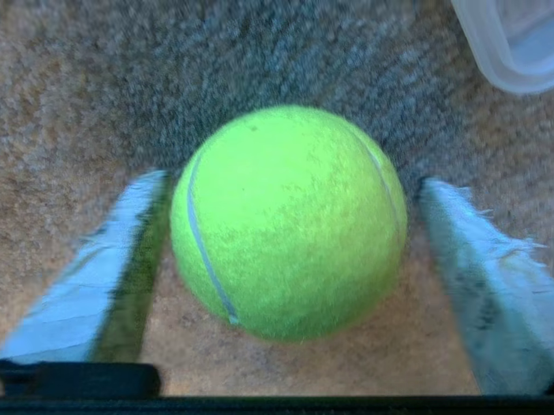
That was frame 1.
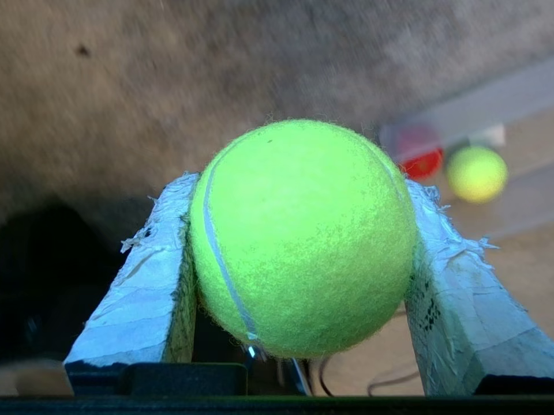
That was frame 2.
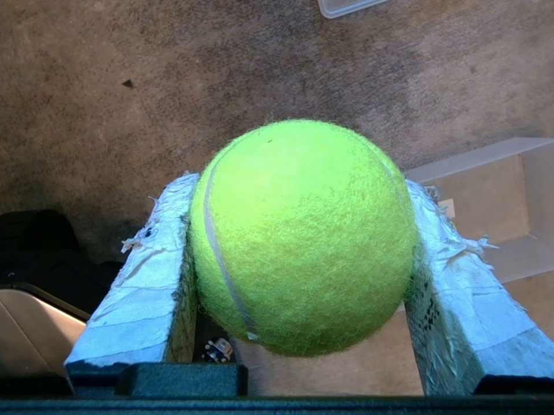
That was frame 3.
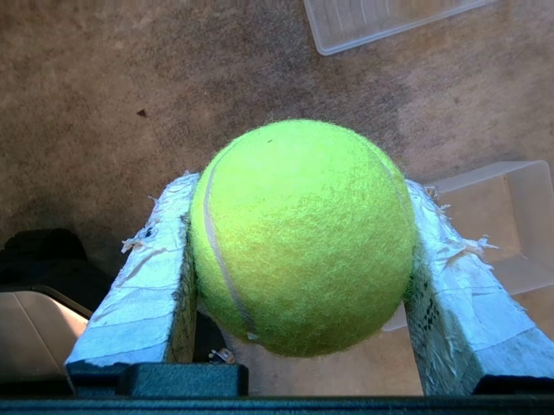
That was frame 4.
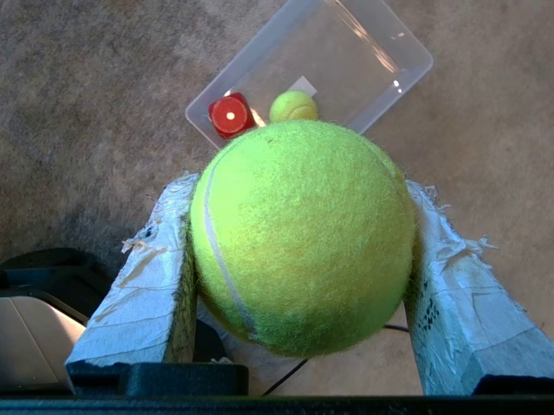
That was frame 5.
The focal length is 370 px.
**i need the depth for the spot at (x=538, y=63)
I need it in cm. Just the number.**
53.2

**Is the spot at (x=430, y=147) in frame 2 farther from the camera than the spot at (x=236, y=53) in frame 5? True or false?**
False.

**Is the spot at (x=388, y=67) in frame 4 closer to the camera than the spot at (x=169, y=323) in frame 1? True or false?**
False.

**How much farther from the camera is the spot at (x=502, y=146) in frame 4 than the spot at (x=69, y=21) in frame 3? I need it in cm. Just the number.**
9.0

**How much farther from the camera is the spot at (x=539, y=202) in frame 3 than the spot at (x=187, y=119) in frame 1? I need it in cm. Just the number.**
40.6

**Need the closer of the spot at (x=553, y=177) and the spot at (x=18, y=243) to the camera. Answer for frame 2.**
spot at (x=18, y=243)

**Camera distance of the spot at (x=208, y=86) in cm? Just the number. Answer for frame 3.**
49.3

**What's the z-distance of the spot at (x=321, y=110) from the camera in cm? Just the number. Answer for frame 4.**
54.0

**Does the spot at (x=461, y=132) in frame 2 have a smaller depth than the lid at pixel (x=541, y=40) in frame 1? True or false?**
False.

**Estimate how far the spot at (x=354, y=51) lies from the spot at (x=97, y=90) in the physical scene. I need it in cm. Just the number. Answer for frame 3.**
34.3

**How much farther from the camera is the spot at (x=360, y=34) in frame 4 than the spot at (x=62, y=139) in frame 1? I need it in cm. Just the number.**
38.6

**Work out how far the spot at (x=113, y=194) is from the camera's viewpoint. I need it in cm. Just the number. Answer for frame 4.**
56.4

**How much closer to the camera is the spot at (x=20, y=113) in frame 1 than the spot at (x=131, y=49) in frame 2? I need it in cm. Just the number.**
25.2

